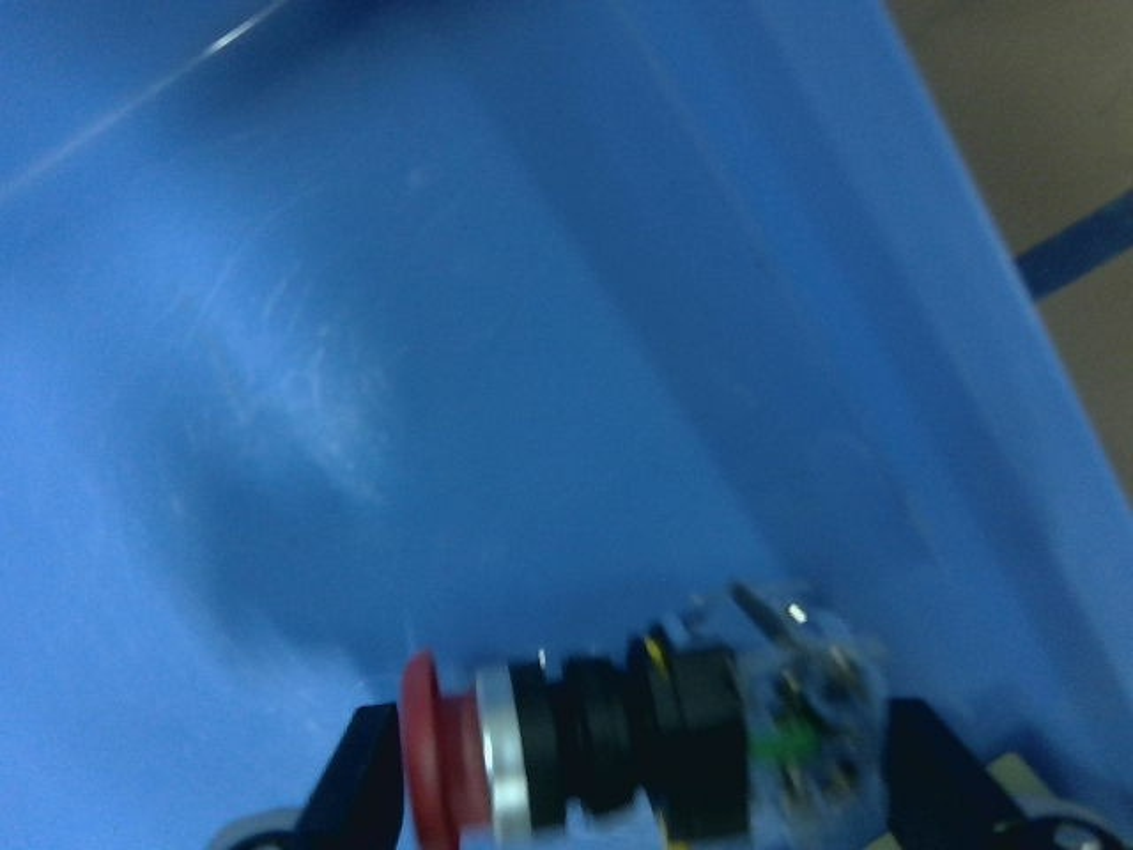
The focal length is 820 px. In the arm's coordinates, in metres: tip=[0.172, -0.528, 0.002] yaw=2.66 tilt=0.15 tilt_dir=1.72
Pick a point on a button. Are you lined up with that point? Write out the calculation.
Button: pixel (639, 762)
Going straight down, the gripper lands at: (635, 722)
Offset right in the image ≈ -0.004 m
Offset up in the image ≈ 0.012 m (as if seen from straight overhead; perspective puts the point's pixel below the landing spot)
Image right, in the arm's axes = (cos(yaw), sin(yaw)) = (cos(2.66), sin(2.66)) = (-0.886, 0.463)
Image up, in the arm's axes = (-sin(yaw), cos(yaw)) = (-0.463, -0.886)
Move = offset right * image right + offset up * image up = -0.004 * (-0.886, 0.463) + 0.012 * (-0.463, -0.886) = (-0.002, -0.012) m
Target = tip + move = (0.172, -0.528) + (-0.002, -0.012) = (0.170, -0.540) m
Length of the move = sqrt((-0.002)^2 + (-0.012)^2) = 0.012 m
Lined up (within 0.02 m)? 0.012 < 0.02, so yes
